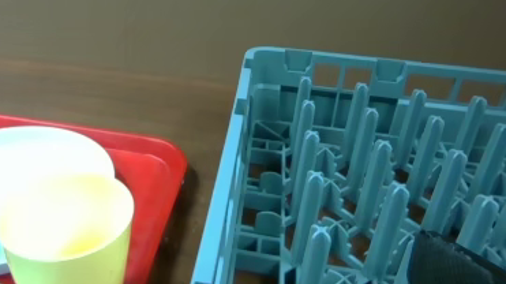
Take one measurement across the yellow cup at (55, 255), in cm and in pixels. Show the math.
Actual span ≈ 6.5 cm
Edges: (7, 255), (127, 255)
Span in the image = 127 − 7 = 120 px
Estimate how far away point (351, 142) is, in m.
0.446
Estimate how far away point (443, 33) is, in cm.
55.4
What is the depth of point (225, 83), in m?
0.635
